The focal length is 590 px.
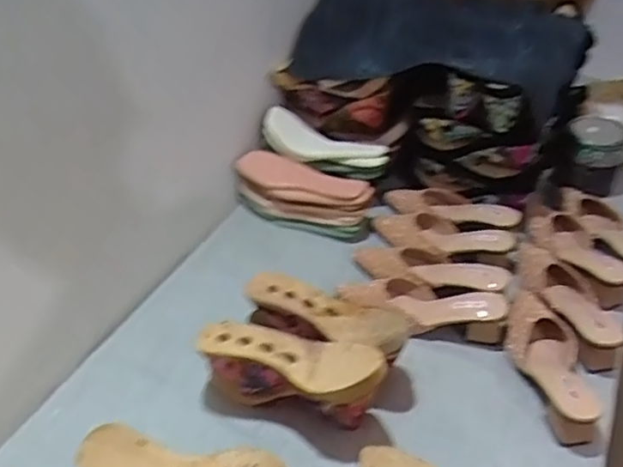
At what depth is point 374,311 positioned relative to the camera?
0.799 m

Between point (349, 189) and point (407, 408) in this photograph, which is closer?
point (407, 408)

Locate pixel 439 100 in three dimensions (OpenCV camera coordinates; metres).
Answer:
(0.222, -0.229, 1.025)

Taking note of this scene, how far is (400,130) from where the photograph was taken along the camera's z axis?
1138mm

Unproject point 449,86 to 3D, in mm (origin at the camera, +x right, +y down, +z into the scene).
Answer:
(230, -246, 991)

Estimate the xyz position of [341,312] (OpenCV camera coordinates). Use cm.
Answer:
(4.2, 11.2, 84.1)

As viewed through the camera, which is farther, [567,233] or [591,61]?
[591,61]

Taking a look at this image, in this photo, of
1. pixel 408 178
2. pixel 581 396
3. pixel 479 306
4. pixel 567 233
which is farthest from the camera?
pixel 408 178

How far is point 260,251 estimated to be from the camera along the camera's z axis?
1133mm

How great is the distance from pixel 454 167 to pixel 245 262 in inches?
17.09

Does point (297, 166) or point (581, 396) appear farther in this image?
point (297, 166)

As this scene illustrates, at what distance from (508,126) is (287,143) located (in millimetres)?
418

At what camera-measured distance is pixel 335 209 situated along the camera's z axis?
1073mm

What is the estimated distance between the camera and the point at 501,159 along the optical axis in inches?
41.39

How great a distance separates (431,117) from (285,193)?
0.302m

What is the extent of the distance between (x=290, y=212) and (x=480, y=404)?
0.491 m

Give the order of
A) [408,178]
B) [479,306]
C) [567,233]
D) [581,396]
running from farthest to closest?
[408,178], [567,233], [479,306], [581,396]

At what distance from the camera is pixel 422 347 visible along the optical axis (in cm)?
87.6

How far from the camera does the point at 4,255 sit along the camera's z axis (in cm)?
76.6

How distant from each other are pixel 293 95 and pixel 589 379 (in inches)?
29.56

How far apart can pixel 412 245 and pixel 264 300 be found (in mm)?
340

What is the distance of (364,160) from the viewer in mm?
1108

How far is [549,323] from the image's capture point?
868 mm
